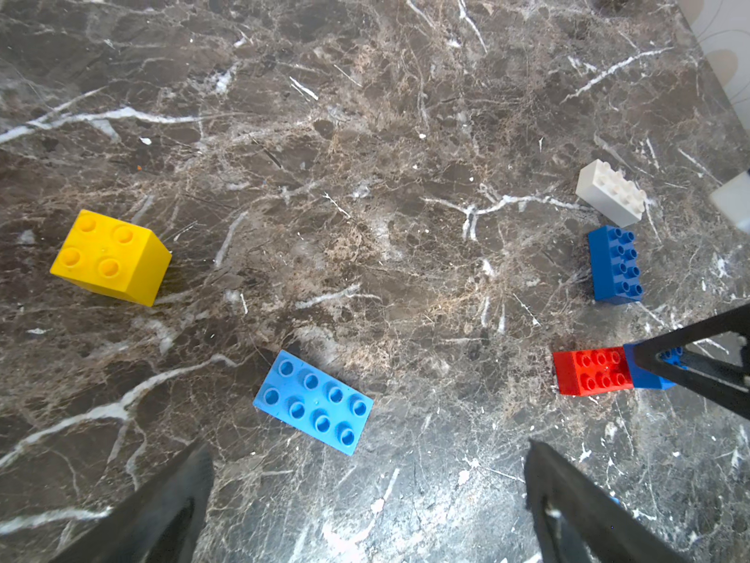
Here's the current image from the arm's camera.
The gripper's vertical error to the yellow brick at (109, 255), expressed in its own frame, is 1.2 inches up.
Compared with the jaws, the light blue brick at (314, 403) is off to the left.
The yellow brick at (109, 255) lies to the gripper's left.
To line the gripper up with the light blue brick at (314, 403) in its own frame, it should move 1.2 inches left and 2.0 inches down.
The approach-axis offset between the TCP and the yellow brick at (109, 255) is 3.0 inches.
